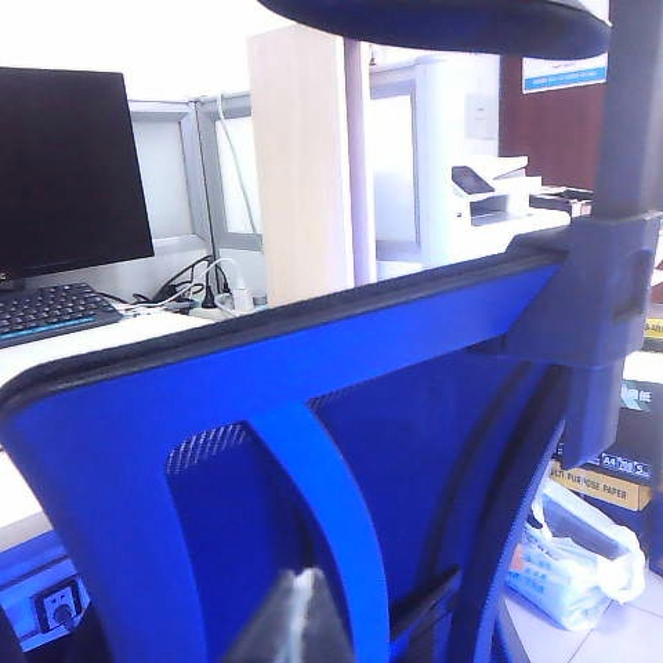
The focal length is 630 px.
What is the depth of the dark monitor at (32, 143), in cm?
97.9
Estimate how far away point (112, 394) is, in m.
0.227
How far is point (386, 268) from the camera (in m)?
1.073
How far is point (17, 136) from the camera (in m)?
0.976
